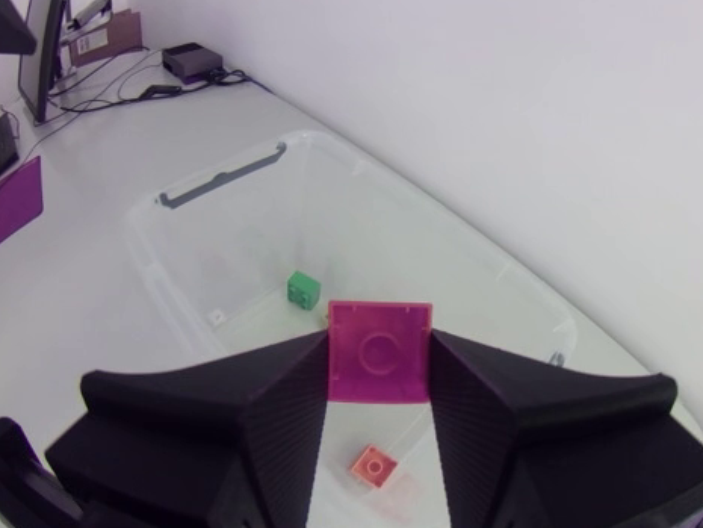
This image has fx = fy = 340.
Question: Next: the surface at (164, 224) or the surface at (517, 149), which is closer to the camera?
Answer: surface at (164, 224)

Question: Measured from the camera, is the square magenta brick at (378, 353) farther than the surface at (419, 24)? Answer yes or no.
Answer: No

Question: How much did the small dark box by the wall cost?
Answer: Can't tell from the photo.

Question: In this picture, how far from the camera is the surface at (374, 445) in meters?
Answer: 0.293

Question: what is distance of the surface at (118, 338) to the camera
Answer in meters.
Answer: 0.319

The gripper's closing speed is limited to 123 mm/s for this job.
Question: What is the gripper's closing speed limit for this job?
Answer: The gripper's closing speed limit is 123 mm/s.

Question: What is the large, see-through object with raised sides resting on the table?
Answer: It is a clear plastic bin.

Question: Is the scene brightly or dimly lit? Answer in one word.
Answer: Brightly

